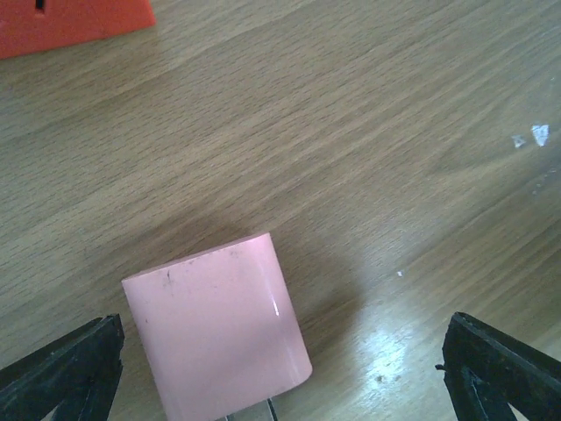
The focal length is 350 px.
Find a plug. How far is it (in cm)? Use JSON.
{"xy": [215, 338], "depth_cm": 8.8}
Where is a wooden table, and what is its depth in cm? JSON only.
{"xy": [368, 132], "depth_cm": 12.7}
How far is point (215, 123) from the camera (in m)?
0.118
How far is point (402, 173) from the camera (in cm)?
12.8
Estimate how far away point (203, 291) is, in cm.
8.8
